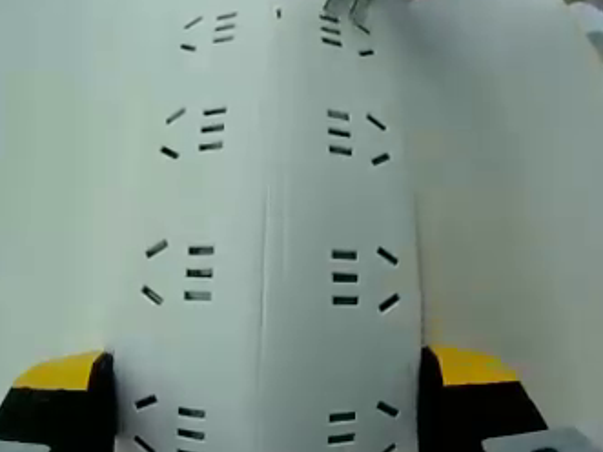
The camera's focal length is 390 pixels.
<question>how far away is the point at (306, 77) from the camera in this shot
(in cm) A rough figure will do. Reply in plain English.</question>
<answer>The distance between the lens and the point at (306, 77) is 12 centimetres.</answer>
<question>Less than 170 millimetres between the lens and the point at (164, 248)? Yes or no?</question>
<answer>yes</answer>
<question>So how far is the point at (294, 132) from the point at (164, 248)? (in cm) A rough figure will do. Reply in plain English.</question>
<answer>A string stretched from the point at (294, 132) to the point at (164, 248) would measure 5 centimetres.</answer>
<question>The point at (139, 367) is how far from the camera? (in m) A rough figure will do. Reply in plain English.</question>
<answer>The point at (139, 367) appears at a camera distance of 0.09 metres.</answer>
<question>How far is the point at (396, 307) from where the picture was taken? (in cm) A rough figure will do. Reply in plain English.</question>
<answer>The camera sees the point at (396, 307) at a depth of 11 centimetres.</answer>
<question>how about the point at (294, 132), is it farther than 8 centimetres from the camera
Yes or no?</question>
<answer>yes</answer>
